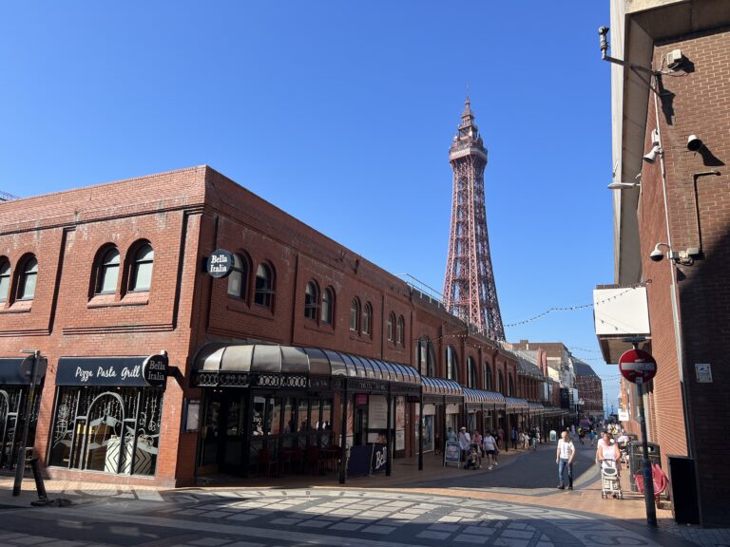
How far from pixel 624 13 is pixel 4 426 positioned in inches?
744

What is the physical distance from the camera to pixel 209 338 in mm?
14156

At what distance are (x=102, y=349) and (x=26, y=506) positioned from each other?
482 cm

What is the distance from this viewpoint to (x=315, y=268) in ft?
63.8

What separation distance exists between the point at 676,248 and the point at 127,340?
42.0 feet

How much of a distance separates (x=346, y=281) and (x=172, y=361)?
30.9 feet

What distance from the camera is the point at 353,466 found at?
15672mm

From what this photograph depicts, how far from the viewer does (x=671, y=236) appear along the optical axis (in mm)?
9086

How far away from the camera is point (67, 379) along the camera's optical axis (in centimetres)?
1461

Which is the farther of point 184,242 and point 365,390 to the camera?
point 365,390

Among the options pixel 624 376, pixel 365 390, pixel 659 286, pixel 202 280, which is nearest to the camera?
pixel 624 376

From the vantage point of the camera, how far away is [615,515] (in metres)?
10.4

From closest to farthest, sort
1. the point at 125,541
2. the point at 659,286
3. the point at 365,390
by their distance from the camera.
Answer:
the point at 125,541, the point at 659,286, the point at 365,390

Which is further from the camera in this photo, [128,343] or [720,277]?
[128,343]

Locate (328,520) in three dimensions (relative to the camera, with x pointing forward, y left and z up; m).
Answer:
(9.37, 0.64, -4.33)

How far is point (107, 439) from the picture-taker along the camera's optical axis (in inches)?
551

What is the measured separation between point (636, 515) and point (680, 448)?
173 centimetres

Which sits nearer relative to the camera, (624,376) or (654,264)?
(624,376)

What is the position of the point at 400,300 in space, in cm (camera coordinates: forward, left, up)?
(2709, -180, -137)

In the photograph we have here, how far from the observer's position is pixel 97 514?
32.4ft

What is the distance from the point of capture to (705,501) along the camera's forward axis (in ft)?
27.0

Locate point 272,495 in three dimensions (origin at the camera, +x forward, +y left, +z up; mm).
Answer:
(12188, 2107, -5045)

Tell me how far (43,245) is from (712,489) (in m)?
17.9
